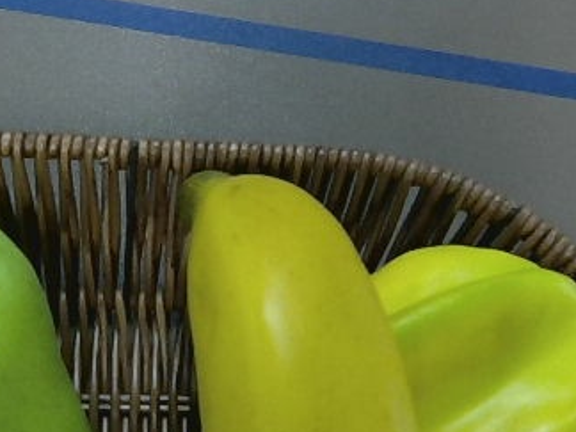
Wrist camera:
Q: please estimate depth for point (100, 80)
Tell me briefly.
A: 272mm.
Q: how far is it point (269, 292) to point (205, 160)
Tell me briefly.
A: Roughly 81mm in a straight line.
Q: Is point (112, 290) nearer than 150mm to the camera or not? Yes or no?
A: No
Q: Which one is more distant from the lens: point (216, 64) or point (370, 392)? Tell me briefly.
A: I think point (216, 64).
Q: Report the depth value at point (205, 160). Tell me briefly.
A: I'd say 221mm.
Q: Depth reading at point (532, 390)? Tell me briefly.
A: About 186mm.
